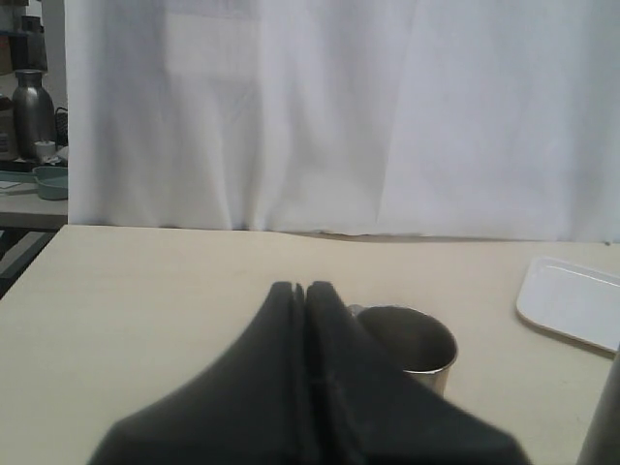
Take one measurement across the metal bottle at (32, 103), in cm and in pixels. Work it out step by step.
Real size ≈ 15.4 cm
Endpoints: (30, 70), (36, 140)
Size in the image = sqrt((36 - 30)^2 + (140 - 70)^2) = 70 px
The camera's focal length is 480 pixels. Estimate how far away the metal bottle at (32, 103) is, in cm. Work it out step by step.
Distance from the camera = focal length * real size / size in the image = 480 * 15.4 / 70 = 105.6 cm
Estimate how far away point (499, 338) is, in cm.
51.7
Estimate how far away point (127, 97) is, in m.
0.643
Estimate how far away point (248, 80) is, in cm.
64.3
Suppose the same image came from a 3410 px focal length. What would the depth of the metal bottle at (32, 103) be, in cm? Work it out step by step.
Distance from the camera = focal length * real size / size in the image = 3410 * 15.4 / 70 = 750.2 cm
